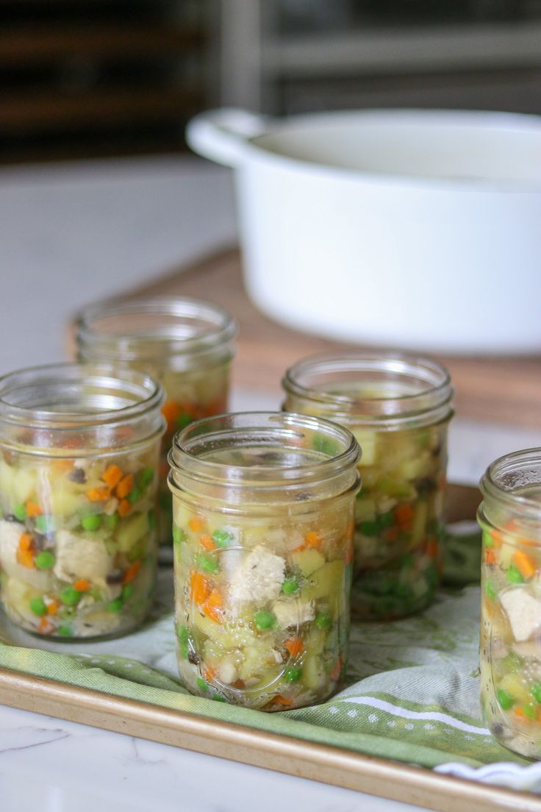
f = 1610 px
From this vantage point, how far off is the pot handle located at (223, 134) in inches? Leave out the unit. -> 43.8
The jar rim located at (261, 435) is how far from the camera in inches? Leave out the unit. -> 29.8
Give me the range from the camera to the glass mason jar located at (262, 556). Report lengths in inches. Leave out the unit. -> 27.6
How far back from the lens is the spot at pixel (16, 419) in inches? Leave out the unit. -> 30.4
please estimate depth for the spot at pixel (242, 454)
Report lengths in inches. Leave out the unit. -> 29.6
